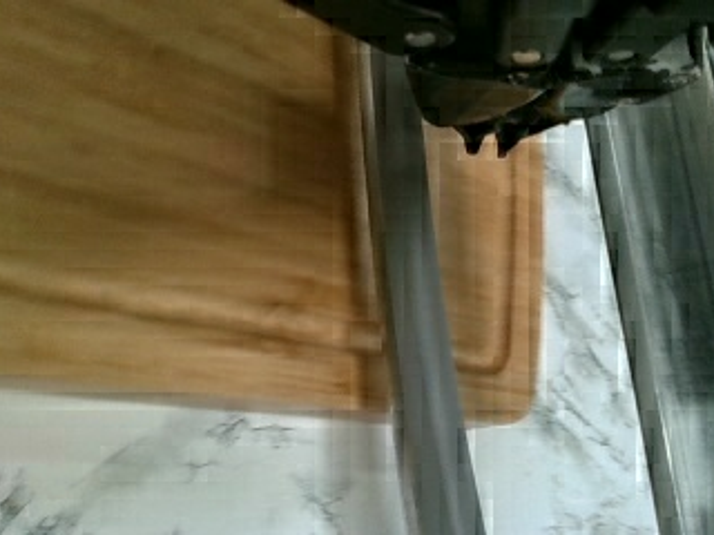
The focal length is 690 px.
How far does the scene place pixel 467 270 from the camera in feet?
0.723

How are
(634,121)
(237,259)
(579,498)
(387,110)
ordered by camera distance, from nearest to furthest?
(237,259)
(387,110)
(579,498)
(634,121)

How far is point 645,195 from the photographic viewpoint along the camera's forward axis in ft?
1.050

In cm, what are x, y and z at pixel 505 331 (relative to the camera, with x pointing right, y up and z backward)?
(4.9, -2.1, -22.5)

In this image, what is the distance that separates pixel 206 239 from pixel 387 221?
0.048 meters

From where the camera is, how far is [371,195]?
188 mm

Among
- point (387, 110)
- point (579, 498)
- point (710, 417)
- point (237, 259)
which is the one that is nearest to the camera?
point (237, 259)

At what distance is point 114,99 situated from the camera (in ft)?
0.521

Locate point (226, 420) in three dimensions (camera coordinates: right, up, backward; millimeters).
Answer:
(-34, -39, -179)

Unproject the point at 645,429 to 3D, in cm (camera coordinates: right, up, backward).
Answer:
(12.4, -6.9, -29.5)

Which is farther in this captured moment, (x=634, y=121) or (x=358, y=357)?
(x=634, y=121)

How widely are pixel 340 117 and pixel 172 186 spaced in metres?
0.060

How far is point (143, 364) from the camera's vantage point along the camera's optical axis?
0.489ft

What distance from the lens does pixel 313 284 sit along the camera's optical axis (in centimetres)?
18.1

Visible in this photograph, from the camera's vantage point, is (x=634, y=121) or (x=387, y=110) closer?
(x=387, y=110)

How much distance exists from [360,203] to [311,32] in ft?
0.175

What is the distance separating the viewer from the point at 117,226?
0.499 ft

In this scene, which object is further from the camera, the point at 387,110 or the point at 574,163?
the point at 574,163

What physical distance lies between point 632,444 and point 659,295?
6.9 cm

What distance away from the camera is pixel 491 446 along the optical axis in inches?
9.29

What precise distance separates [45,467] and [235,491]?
46 millimetres

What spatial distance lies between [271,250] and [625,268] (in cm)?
20.3

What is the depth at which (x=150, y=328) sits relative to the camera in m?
0.152
